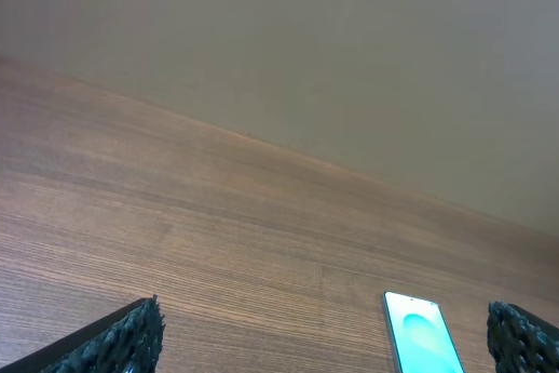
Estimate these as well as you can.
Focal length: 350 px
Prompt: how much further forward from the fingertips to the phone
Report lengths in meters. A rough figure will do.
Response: 0.15 m

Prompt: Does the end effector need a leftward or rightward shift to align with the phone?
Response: Right

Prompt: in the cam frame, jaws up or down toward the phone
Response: Down

